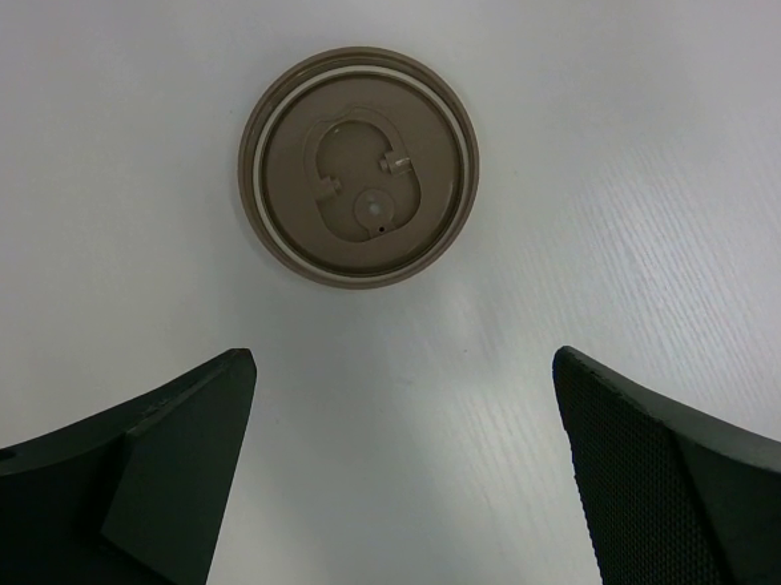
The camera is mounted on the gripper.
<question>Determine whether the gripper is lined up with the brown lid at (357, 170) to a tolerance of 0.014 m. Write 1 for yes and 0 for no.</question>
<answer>0</answer>
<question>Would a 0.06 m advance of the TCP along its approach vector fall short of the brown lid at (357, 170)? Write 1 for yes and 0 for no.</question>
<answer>1</answer>
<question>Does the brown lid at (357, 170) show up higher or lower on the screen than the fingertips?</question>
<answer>higher</answer>
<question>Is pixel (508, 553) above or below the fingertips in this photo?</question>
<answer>below</answer>
